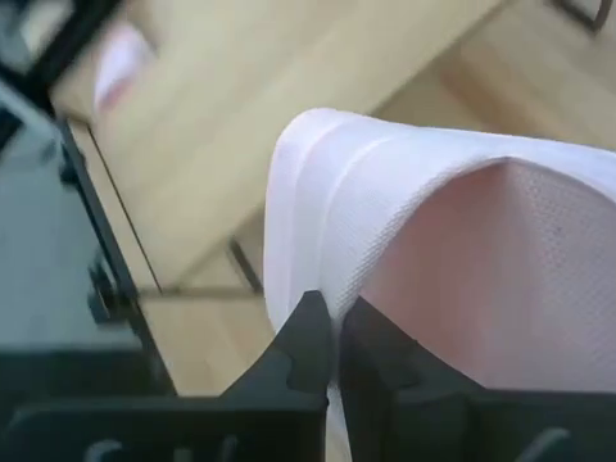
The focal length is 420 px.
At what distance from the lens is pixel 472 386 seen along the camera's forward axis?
0.06 meters

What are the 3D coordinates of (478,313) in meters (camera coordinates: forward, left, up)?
(0.135, -0.054, -0.027)

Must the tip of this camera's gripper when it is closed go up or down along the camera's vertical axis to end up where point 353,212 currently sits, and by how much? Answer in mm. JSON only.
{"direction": "up", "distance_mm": 24}

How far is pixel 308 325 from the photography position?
83 millimetres

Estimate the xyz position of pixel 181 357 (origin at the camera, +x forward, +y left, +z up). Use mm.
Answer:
(503, 156, -156)

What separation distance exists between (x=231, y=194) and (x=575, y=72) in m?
0.32

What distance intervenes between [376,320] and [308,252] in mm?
40

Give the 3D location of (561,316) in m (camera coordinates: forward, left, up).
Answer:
(0.114, -0.068, -0.023)

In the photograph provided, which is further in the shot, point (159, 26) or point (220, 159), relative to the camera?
point (159, 26)

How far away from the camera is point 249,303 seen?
47.2 cm

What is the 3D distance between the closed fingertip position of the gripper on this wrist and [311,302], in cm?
1.4

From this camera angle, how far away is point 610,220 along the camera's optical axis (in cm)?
10.0

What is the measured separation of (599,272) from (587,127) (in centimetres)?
31.8

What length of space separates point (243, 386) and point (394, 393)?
22 millimetres

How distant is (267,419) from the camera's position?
3.4cm

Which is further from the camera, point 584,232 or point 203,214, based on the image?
point 203,214

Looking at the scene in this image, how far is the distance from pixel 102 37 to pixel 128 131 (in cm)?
20.0

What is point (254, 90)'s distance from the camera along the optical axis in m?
0.34

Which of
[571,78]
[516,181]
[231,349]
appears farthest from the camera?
[231,349]

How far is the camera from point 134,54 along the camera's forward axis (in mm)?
617

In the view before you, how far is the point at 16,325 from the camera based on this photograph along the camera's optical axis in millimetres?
1960

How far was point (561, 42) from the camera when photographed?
0.38 m

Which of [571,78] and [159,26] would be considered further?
[159,26]

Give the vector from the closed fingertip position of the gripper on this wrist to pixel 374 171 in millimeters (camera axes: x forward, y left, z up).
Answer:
(-4, -10, 34)

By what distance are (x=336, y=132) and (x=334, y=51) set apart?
19.6 cm

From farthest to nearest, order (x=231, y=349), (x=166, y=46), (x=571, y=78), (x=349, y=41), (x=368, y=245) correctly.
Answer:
(x=166, y=46) > (x=231, y=349) > (x=571, y=78) > (x=349, y=41) > (x=368, y=245)

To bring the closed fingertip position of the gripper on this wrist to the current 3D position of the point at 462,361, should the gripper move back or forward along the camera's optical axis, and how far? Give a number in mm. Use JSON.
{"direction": "forward", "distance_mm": 27}
